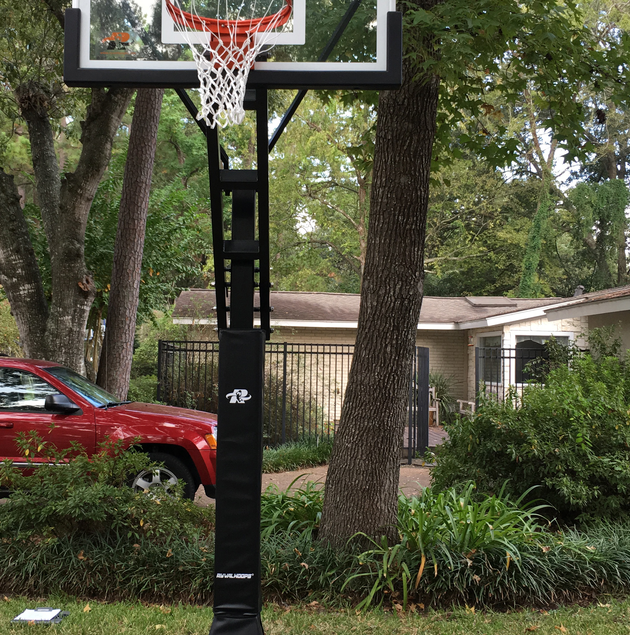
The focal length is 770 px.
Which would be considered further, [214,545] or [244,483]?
[214,545]

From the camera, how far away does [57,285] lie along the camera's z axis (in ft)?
33.0

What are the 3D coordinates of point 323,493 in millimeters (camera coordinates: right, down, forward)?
(78, 1750, 7741)

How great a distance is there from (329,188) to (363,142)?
1969 cm

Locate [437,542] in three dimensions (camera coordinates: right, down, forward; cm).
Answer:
(98, 179, 623)

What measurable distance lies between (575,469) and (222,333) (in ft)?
13.9

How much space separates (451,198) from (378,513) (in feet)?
91.4

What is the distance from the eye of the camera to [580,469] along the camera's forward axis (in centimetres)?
732

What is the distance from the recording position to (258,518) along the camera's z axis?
4667 millimetres

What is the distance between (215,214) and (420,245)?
2489 millimetres

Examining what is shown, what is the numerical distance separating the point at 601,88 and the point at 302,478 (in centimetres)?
675

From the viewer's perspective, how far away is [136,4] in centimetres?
460

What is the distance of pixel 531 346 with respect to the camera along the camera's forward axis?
69.6 ft

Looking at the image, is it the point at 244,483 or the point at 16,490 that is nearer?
the point at 244,483

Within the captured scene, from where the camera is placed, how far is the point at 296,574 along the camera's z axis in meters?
6.15

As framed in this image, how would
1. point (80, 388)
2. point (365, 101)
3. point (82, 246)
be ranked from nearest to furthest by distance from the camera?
point (365, 101) < point (80, 388) < point (82, 246)

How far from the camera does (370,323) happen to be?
21.5 feet

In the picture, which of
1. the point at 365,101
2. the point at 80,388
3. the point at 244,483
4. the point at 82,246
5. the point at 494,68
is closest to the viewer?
the point at 244,483

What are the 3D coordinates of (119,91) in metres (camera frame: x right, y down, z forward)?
(-2.56, -2.95, 9.97)

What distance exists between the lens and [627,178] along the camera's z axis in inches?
1424

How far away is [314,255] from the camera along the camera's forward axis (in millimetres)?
32326

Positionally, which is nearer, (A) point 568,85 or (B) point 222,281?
(B) point 222,281

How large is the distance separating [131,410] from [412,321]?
11.5 feet
